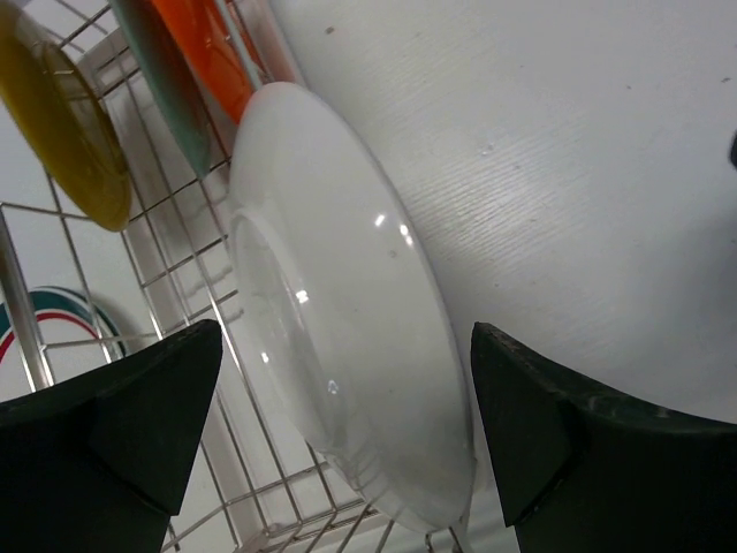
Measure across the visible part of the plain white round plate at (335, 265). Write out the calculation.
True span ≈ 17.2 cm
Edge pixels: (266, 85), (414, 529)
Span in the image = sqrt((414 - 266)^2 + (529 - 85)^2) = 468 px
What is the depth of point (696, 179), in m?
0.270
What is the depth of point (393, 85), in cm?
32.9
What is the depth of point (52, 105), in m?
0.237
